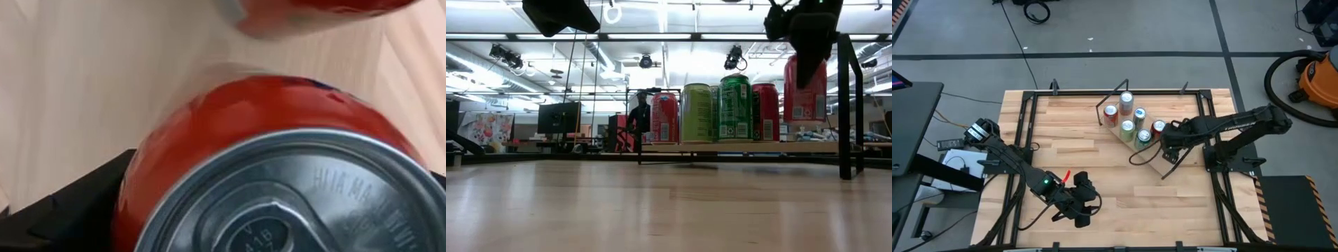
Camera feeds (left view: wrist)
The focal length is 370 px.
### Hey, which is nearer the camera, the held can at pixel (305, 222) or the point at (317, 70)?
The held can at pixel (305, 222), by the look of it.

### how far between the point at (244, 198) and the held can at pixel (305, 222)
Just about 1.2 centimetres.

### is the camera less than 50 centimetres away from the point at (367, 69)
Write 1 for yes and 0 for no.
1

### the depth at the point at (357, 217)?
About 6.6 centimetres.

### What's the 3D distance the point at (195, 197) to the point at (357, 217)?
Roughly 2.9 centimetres in a straight line.

